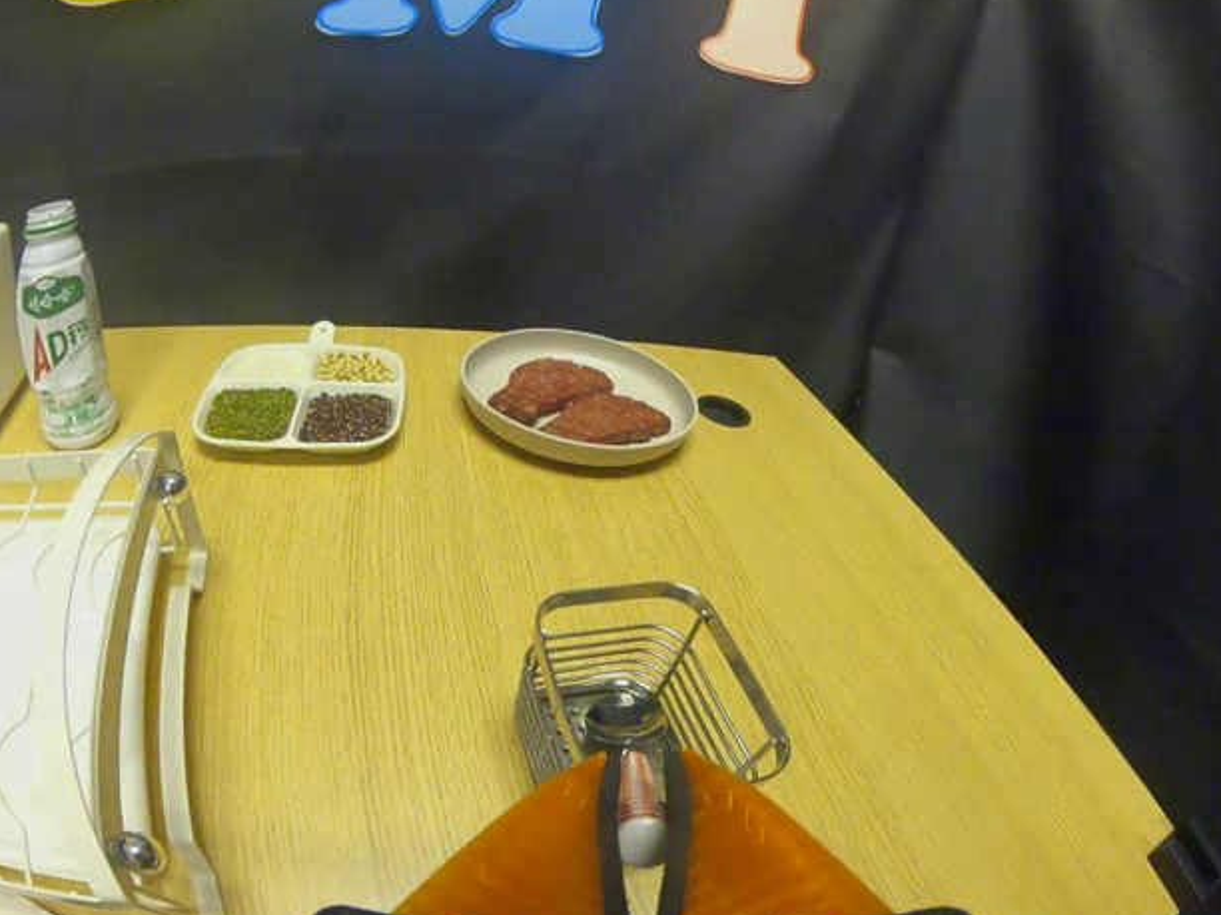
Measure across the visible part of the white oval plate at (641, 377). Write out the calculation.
Actual size ≈ 20.1 cm
Opposite edges: (461, 375), (694, 422)
Apparent size = √((694 − 461)² + (422 − 375)²) = 238 px
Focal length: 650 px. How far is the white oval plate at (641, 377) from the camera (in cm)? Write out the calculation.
Depth = focal length × actual size ÷ apparent size = 650 × 20.1 ÷ 238 = 54.9 cm
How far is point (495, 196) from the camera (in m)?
0.643
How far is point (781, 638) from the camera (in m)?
0.389
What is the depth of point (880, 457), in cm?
100.5
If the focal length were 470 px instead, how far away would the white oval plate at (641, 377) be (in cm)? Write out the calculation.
Depth = focal length × actual size ÷ apparent size = 470 × 20.1 ÷ 238 = 39.7 cm
